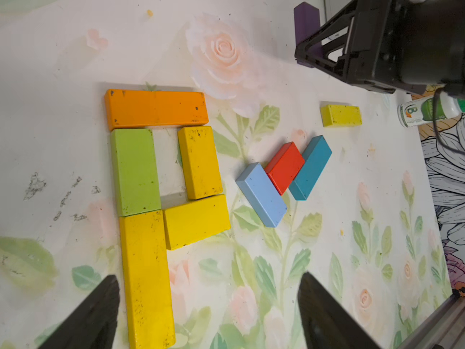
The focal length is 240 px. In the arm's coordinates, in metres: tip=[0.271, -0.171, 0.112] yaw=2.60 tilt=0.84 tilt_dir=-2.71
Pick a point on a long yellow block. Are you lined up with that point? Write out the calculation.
Long yellow block: at (147, 284)
Where the gripper would land if lowered vertically: (141, 251)
Gap right in the picture ≈ 0.005 m
Gap up in the picture ≈ -0.022 m
Picture right, in the arm's axes = (cos(yaw), sin(yaw)) = (cos(2.60), sin(2.60)) = (-0.857, 0.516)
Picture up, in the arm's axes = (-sin(yaw), cos(yaw)) = (-0.516, -0.857)
Move = gap right × picture right + gap up × picture up = 0.005 × (-0.857, 0.516) + (-0.022) × (-0.516, -0.857) = (0.007, 0.021) m
Goal = tip + move = (0.271, -0.171) + (0.007, 0.021) = (0.278, -0.150) m
Length of the move = √(0.007² + 0.021²) = 0.022 m
Lined up (within 0.02 m)? 0.022 ≥ 0.02, so no
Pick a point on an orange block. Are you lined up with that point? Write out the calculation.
Orange block: at (156, 108)
Where the gripper would land if lowered vertically: (141, 251)
Gap right in the picture ≈ 0.008 m
Gap up in the picture ≈ 0.103 m
Picture right, in the arm's axes = (cos(yaw), sin(yaw)) = (cos(2.60), sin(2.60)) = (-0.857, 0.516)
Picture up, in the arm's axes = (-sin(yaw), cos(yaw)) = (-0.516, -0.857)
Move = gap right × picture right + gap up × picture up = 0.008 × (-0.857, 0.516) + 0.103 × (-0.516, -0.857) = (-0.060, -0.084) m
Goal = tip + move = (0.271, -0.171) + (-0.060, -0.084) = (0.211, -0.255) m
Length of the move = √((-0.060)² + (-0.084)²) = 0.103 m
Lined up (within 0.02 m)? 0.103 ≥ 0.02, so no
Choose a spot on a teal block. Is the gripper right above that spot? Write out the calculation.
Teal block: at (310, 167)
Where the gripper would land if lowered vertically: (141, 251)
Gap right in the picture ≈ 0.207 m
Gap up in the picture ≈ 0.072 m
Picture right, in the arm's axes = (cos(yaw), sin(yaw)) = (cos(2.60), sin(2.60)) = (-0.857, 0.516)
Picture up, in the arm's axes = (-sin(yaw), cos(yaw)) = (-0.516, -0.857)
Move = gap right × picture right + gap up × picture up = 0.207 × (-0.857, 0.516) + 0.072 × (-0.516, -0.857) = (-0.215, 0.045) m
Goal = tip + move = (0.271, -0.171) + (-0.215, 0.045) = (0.056, -0.126) m
Length of the move = √((-0.215)² + 0.045²) = 0.220 m
Lined up (within 0.02 m)? 0.220 ≥ 0.02, so no
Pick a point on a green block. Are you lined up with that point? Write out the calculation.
Green block: at (135, 171)
Where the gripper would land if lowered vertically: (141, 251)
Gap right in the picture ≈ -0.007 m
Gap up in the picture ≈ 0.053 m
Picture right, in the arm's axes = (cos(yaw), sin(yaw)) = (cos(2.60), sin(2.60)) = (-0.857, 0.516)
Picture up, in the arm's axes = (-sin(yaw), cos(yaw)) = (-0.516, -0.857)
Move = gap right × picture right + gap up × picture up = -0.007 × (-0.857, 0.516) + 0.053 × (-0.516, -0.857) = (-0.021, -0.049) m
Goal = tip + move = (0.271, -0.171) + (-0.021, -0.049) = (0.250, -0.220) m
Length of the move = √((-0.021)² + (-0.049)²) = 0.053 m
Lined up (within 0.02 m)? 0.053 ≥ 0.02, so no
